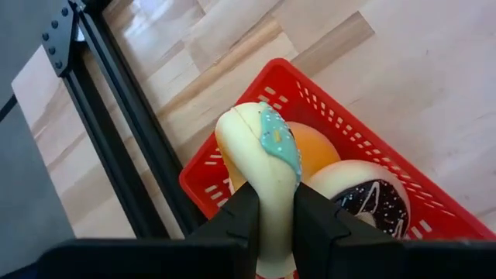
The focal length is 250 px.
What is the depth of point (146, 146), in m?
0.242
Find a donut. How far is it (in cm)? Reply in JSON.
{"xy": [353, 181], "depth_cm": 13.7}
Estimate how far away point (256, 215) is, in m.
0.075
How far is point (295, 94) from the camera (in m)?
0.185
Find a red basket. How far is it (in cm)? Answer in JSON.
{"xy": [281, 87], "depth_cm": 17.3}
